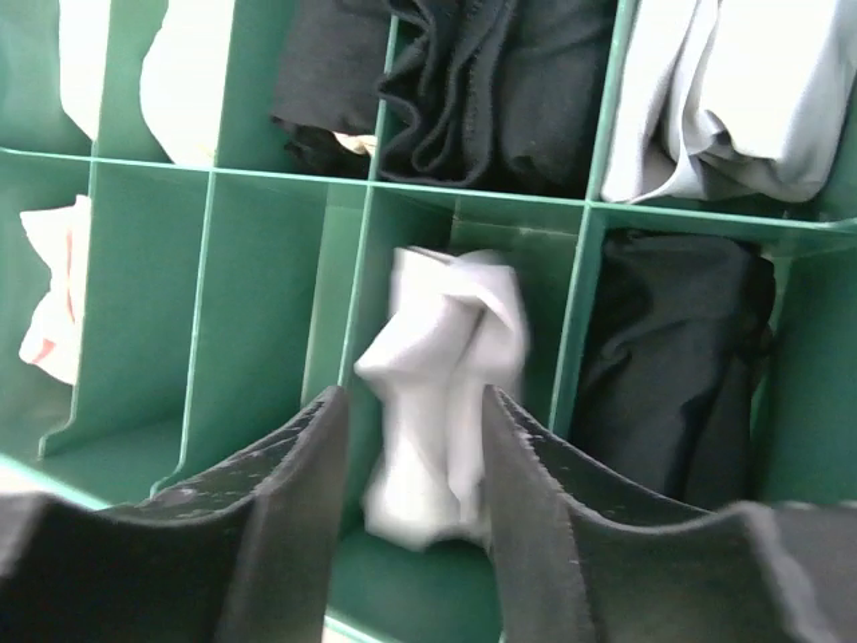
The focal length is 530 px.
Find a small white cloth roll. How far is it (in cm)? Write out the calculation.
Location: (435, 362)
Edges: (405, 547), (460, 256)
Span in the image = sqrt((460 - 405)^2 + (547 - 256)^2) = 296 px
Physical span ≈ 9.1 cm
Depth = focal length * physical span / span in the image = 530 * 9.1 / 296 = 16.3 cm
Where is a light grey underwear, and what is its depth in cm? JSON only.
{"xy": [730, 94], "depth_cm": 12.2}
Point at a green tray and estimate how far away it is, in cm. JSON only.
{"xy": [268, 308], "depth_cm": 20.3}
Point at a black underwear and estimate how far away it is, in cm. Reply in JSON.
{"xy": [469, 94], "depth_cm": 13.4}
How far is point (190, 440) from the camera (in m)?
0.18
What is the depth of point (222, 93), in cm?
16.3
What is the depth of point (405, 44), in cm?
14.0
